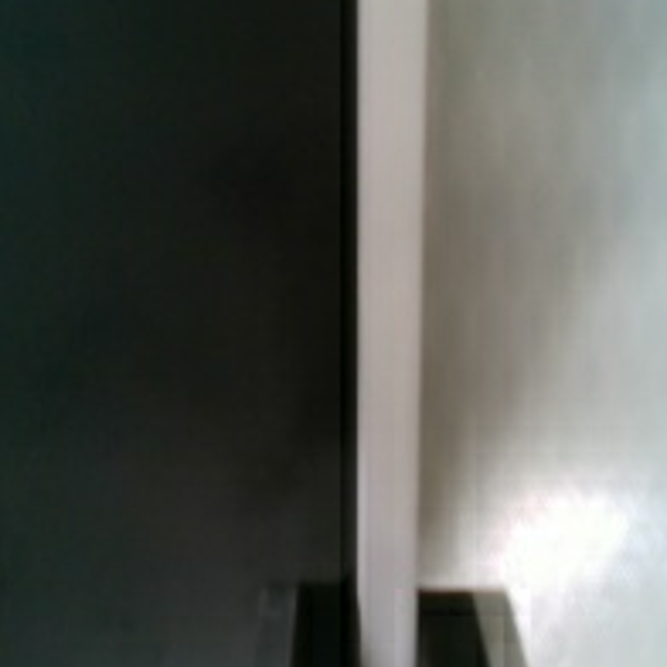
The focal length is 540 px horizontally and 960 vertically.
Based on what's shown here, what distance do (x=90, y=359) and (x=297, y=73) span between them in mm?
51

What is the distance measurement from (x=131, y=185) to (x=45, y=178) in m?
0.015

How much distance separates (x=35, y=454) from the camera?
10.8 centimetres

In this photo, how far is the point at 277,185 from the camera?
0.100m

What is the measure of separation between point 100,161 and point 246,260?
2.8cm

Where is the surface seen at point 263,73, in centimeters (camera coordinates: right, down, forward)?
(-1.3, -2.6, 9.8)

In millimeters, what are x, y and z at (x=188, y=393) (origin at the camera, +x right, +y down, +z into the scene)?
(-28, 7, 106)

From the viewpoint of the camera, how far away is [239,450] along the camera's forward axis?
108 millimetres

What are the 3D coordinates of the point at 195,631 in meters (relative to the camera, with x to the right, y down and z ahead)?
(-0.029, 0.035, 0.113)

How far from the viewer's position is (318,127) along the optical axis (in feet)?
0.325

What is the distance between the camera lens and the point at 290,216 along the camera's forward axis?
10.1cm

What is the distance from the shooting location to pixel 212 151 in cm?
9.9

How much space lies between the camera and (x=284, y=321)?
0.104 m

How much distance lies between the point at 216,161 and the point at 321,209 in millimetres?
20

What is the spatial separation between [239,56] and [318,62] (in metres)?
0.014

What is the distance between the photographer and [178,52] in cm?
9.7

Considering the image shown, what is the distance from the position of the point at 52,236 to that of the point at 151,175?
0.065 feet

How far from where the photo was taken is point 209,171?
0.100m
